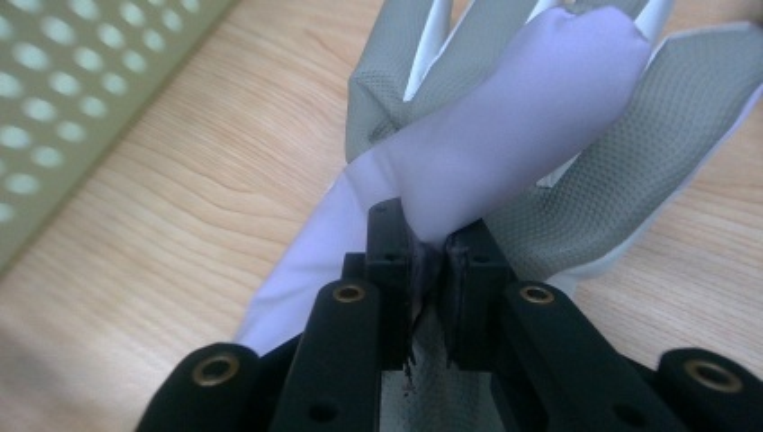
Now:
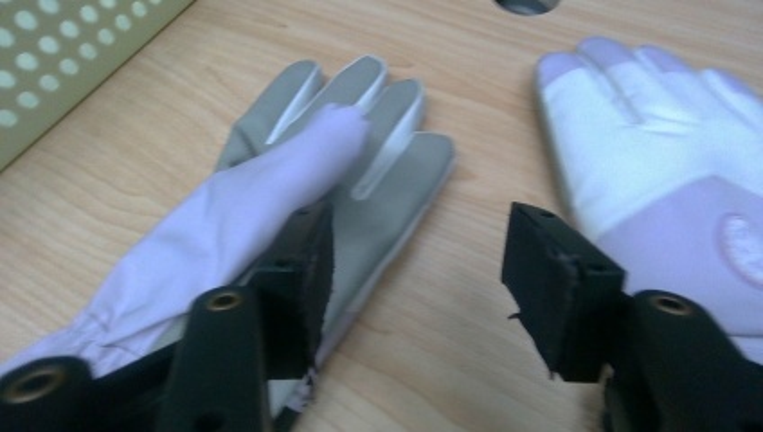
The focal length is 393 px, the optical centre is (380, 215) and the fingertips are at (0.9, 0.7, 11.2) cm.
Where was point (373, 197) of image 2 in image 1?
[570, 180]
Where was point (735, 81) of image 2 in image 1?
out of view
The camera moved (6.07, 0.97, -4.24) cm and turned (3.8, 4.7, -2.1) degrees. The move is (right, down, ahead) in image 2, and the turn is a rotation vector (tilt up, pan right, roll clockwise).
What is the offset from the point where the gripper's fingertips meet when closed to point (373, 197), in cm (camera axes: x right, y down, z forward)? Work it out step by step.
Same point in image 1: (570, 180)
Lens distortion: small
With the camera's turn undone = (570, 180) rotated by (-3.8, -4.7, 2.1) degrees = (532, 213)
Disparity in x = 532 - 373 = 159 px
Pixels from centre = 532 - 380 = 152 px
Depth = (focal length × move right - pixels from centre × move ahead) / disparity = (393 × 6.07 - 152 × (-4.24)) / 159 = (2385.51 - (-644.48)) / 159 = 3029.99 / 159 = 19.1 cm
Right of the camera = (x - centre x) × depth / focal length = (373 - 380) × 19.1 / 393 = -0.3 cm
Down from the camera = (y - centre y) × depth / focal length = (197 - 215) × 19.1 / 393 = -0.9 cm
From the fingertips = (right, down, depth) - fingertips = (-0.3, -0.9, 19.1) - (0.9, 0.7, 11.2) = (-1.2, -1.6, 7.9) cm
Between the fingers? no
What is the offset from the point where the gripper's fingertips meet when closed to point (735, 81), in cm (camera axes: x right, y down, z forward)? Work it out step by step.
Same point in image 1: out of view, so can't triangulate
Estimated depth ≈ 20.2 cm
Right of the camera ≈ 18.4 cm
Down from the camera ≈ -6.9 cm
From the fingertips = (right, down, depth) - fingertips = (18.4, -6.9, 20.2) - (0.9, 0.7, 11.2) = (17.5, -7.6, 9.0) cm
Between the fingers? no
